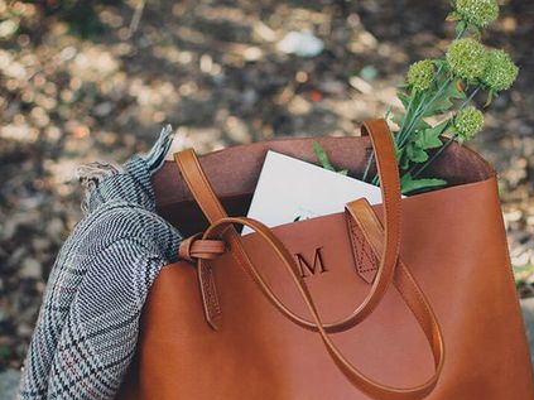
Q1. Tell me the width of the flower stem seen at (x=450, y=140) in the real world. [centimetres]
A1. Around 0.4 cm across.

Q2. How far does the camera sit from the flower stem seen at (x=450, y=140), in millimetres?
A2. Roughly 1274 mm.

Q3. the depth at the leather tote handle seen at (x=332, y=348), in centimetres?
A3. Maybe 114.9 cm.

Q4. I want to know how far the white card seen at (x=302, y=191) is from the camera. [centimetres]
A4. 131.1 cm, roughly.

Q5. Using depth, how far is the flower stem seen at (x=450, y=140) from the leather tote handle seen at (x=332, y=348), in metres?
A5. That's roughly 0.254 m.

